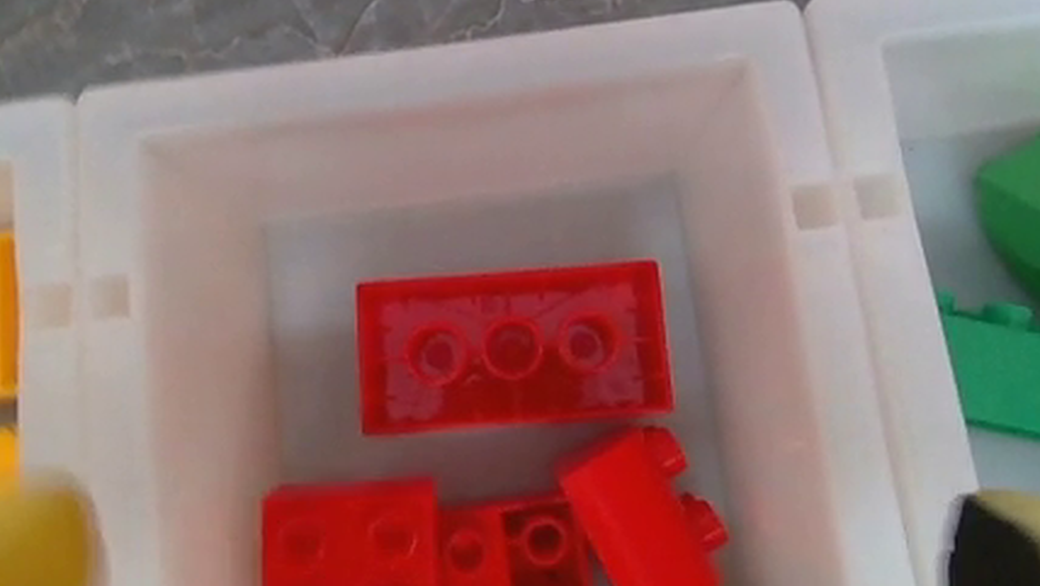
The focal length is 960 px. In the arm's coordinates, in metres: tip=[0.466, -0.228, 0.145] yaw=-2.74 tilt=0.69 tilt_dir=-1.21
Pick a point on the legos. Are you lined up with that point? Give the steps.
Legos: pixel (511, 348)
Going straight down, the gripper lands at: (501, 478)
Gap right in the image ≈ 0.002 m
Gap up in the image ≈ 0.027 m
Image right, in the arm's axes = (cos(yaw), sin(yaw)) = (cos(-2.74), sin(-2.74)) = (-0.920, -0.391)
Image up, in the arm's axes = (-sin(yaw), cos(yaw)) = (0.391, -0.920)
Move = gap right · image right + gap up · image up = 0.002 · (-0.920, -0.391) + 0.027 · (0.391, -0.920) = (0.009, -0.026) m
New position = tip + move = (0.466, -0.228) + (0.009, -0.026) = (0.475, -0.254) m
Distance to move = √(0.009² + (-0.026)²) = 0.028 m
Lined up (within 0.02 m)? 0.028 ≥ 0.02, so no
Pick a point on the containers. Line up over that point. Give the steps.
Containers: pixel (462, 69)
Going straight down, the gripper lands at: (501, 478)
Gap right in the image ≈ -0.006 m
Gap up in the image ≈ 0.068 m
Image right, in the arm's axes = (cos(yaw), sin(yaw)) = (cos(-2.74), sin(-2.74)) = (-0.920, -0.391)
Image up, in the arm's axes = (-sin(yaw), cos(yaw)) = (0.391, -0.920)
Move = gap right · image right + gap up · image up = -0.006 · (-0.920, -0.391) + 0.068 · (0.391, -0.920) = (0.032, -0.060) m
New position = tip + move = (0.466, -0.228) + (0.032, -0.060) = (0.498, -0.288) m
Distance to move = √(0.032² + (-0.060)²) = 0.068 m
Lined up already (within 0.02 m)? 0.068 ≥ 0.02, so no
